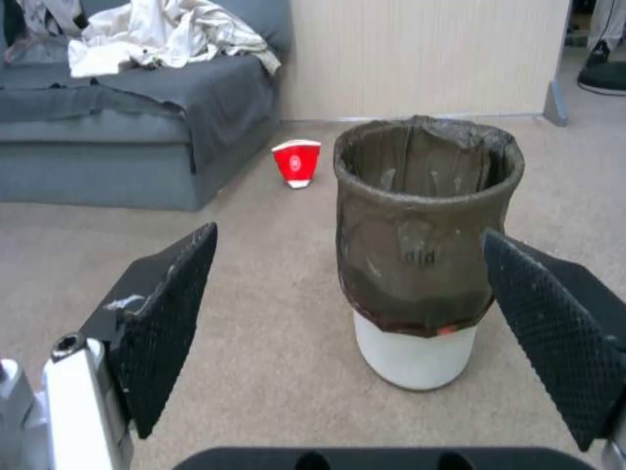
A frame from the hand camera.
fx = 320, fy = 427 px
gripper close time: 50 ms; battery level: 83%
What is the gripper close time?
50 ms.
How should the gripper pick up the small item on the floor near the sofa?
Grip it gently so it isn't crushed.
what depth is point (446, 247) at
Use meters.
Around 0.377 m.
Tell me the distance from the viewpoint to the trash can near (423, 262). Use meters.
Around 0.388 m.
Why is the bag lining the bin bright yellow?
It isn't yellow; the bag is dark and see-through.
Could you estimate how far point (176, 403) is from the camera? Use meters.
Around 0.497 m.
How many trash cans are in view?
Just one.
